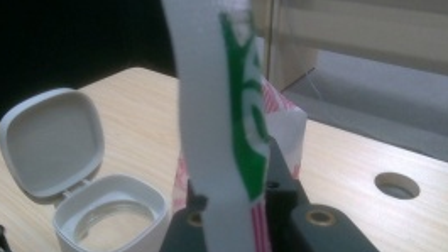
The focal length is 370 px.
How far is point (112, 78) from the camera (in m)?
0.720
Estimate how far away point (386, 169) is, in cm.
45.8
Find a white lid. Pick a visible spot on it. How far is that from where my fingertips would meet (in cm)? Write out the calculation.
Where the fingertips would meet: pixel (232, 160), depth ≈ 11.2 cm
White lid: pixel (51, 142), depth ≈ 27.1 cm
Ahead = object depth − fingertip depth = 27.1 − 11.2 = 15.9 cm
Right of the fingertips ≈ -12.1 cm
Down from the fingertips ≈ -0.1 cm
Distance = √(ahead² + right² + down²) = √(15.9² + (-12.1)² + (-0.1)²) = 20.0 cm
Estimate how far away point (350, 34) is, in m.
1.613
